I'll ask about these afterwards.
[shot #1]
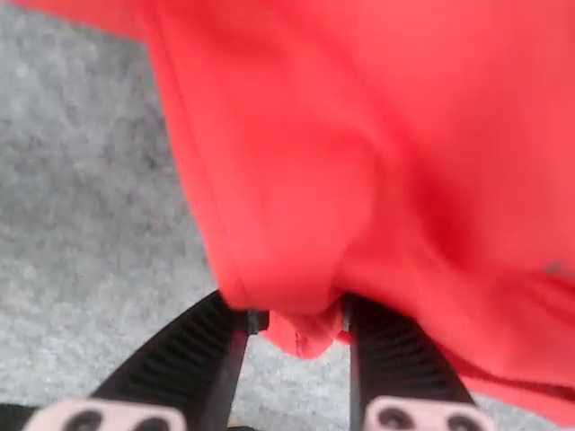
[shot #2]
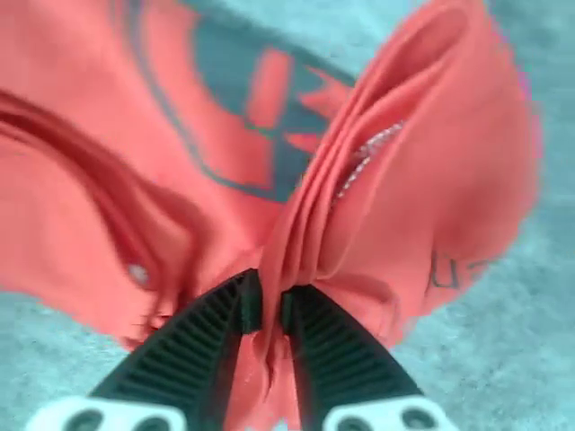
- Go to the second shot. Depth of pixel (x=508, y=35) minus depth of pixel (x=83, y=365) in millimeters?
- About -67 millimetres
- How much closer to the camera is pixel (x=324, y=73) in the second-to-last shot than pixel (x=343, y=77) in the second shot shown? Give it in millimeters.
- 46 millimetres
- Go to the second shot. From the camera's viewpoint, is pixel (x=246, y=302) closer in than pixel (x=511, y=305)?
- Yes
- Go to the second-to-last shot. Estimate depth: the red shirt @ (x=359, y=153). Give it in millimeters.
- About 98 millimetres
